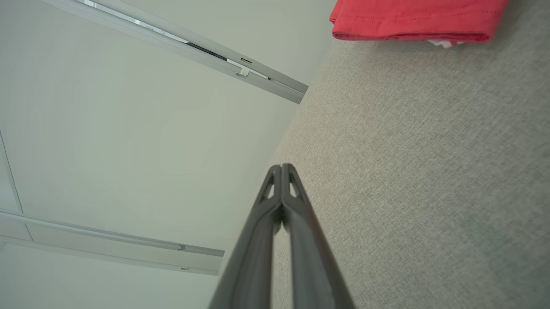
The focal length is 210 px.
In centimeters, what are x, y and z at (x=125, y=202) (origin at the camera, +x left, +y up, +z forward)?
(69.2, -22.3, 96.8)

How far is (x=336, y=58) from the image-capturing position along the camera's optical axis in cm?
35.1

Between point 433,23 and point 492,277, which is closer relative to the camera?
point 492,277

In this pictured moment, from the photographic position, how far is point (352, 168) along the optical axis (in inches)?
8.94

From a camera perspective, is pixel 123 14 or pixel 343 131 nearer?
pixel 343 131

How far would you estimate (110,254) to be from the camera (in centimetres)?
100.7

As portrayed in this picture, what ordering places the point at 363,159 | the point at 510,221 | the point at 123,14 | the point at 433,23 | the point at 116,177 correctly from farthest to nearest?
the point at 116,177
the point at 123,14
the point at 363,159
the point at 433,23
the point at 510,221

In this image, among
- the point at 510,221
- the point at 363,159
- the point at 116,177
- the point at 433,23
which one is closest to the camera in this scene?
the point at 510,221

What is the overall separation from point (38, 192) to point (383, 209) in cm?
136.3

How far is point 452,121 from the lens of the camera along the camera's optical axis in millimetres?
149

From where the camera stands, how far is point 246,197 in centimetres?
102.6

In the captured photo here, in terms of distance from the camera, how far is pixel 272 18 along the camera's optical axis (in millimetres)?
636

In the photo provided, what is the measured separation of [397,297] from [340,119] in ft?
0.630

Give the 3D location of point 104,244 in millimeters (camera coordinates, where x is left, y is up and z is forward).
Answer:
(854, -453, 1033)

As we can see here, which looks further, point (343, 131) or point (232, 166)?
point (232, 166)

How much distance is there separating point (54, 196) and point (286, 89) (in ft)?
3.718

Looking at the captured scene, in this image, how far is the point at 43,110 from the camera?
2.311 ft

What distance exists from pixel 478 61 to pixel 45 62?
1.014 meters

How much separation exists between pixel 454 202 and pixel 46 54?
1.011 metres

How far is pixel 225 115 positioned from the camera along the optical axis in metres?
0.790

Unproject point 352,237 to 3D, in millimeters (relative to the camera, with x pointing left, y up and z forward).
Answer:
(-74, -79, 203)

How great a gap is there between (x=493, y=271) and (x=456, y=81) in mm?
126

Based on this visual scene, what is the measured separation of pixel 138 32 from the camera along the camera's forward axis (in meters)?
0.612
